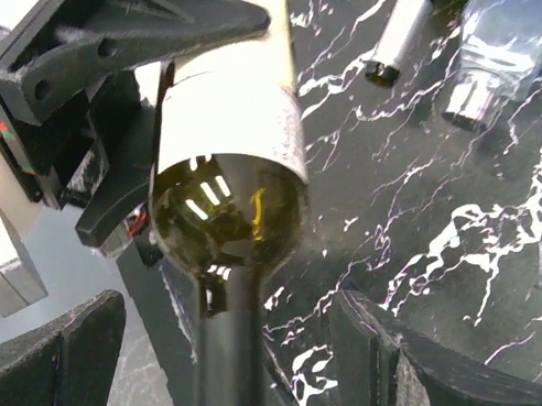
Q1. how much do we shift the wrist sideways to center the fingers on the dark labelled bottle seen at [419, 7]
Tell me briefly.
A1. 0.144m to the right or so.

Q2. Looking at this frame, how far are the fingertips from the silver cap seen at [477, 100]? Tell me briefly.
A2. It measures 0.267m.

Q3. Looking at this frame, how far are the fingertips from the wine bottle seen at [227, 199]? Tell me briefly.
A3. Distance is 0.053m.

Q4. Please estimate how far the dark labelled bottle seen at [419, 7] lies ahead of the gripper tips along its pointing axis. Tell me briefly.
A4. Still 0.301m.

